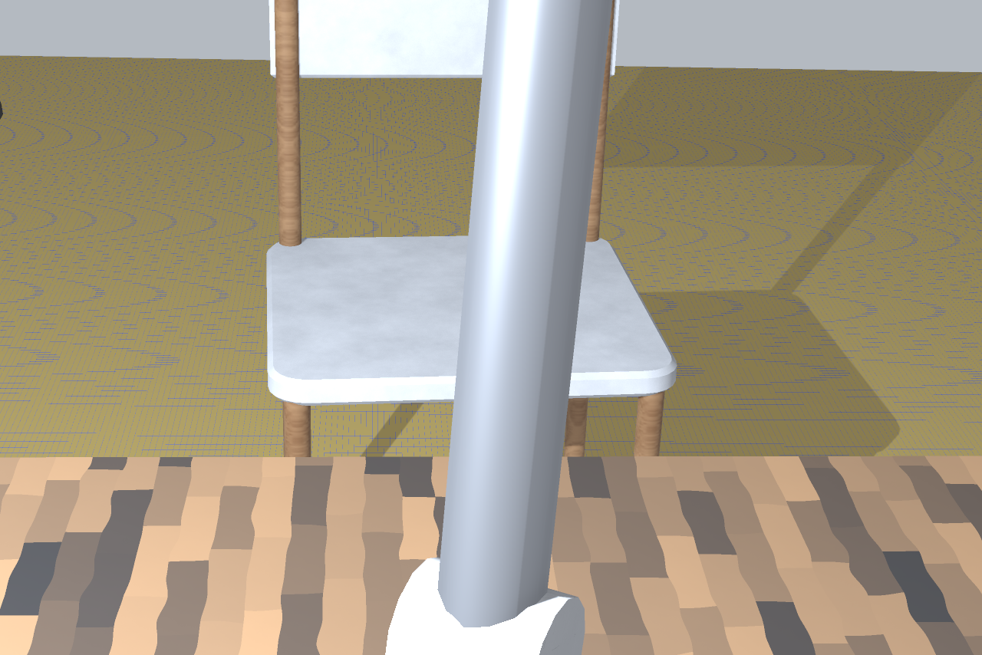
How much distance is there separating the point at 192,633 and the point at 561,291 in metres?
0.473

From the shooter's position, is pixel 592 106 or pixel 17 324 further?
pixel 17 324

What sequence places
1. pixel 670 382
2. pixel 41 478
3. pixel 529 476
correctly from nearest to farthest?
pixel 529 476
pixel 41 478
pixel 670 382

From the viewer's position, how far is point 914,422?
2.613m

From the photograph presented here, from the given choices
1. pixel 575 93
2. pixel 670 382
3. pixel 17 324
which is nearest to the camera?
pixel 575 93

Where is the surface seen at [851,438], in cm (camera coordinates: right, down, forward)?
(57.9, 17.8, 255.3)

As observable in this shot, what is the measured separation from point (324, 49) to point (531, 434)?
138.5cm

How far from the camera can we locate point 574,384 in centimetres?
167.4

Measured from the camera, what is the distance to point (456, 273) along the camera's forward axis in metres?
1.917

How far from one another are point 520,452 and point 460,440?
0.077 feet

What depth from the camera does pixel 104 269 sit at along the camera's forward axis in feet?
10.139

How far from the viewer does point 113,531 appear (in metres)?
1.049

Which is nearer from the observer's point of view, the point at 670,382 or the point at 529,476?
the point at 529,476

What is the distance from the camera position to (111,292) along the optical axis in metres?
2.988

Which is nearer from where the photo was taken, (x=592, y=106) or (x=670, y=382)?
(x=592, y=106)

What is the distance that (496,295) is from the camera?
0.564 meters

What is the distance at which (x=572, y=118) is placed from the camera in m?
0.546

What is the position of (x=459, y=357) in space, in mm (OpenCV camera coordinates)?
(-11, 11, 586)

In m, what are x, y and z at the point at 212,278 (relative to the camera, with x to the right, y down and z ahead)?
(-0.539, -0.096, 3.070)

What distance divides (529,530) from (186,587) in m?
0.456

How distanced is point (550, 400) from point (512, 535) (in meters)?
0.054

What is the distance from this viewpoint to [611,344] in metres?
1.743

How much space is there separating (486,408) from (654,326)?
48.44 inches
